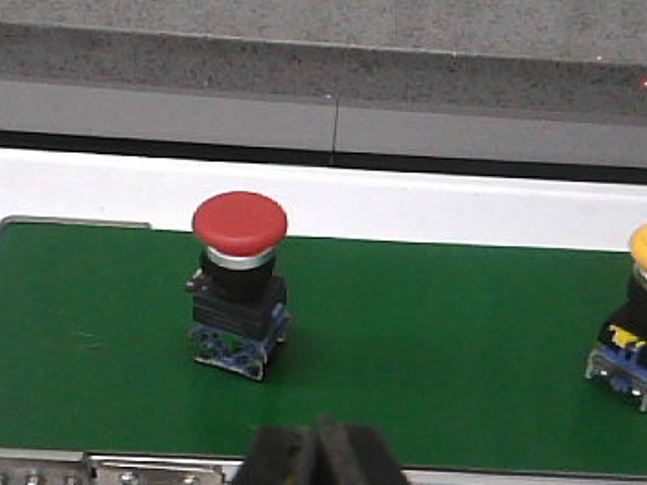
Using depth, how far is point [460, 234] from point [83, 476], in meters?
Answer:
The distance is about 0.327 m.
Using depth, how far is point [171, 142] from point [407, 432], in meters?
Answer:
The distance is about 0.358 m.
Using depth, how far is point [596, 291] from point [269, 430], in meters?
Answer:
The distance is about 0.362 m.
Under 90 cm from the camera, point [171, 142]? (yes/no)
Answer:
yes
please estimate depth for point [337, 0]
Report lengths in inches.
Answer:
Around 25.9 in.
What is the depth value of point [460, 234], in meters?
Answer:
0.602 m or so.
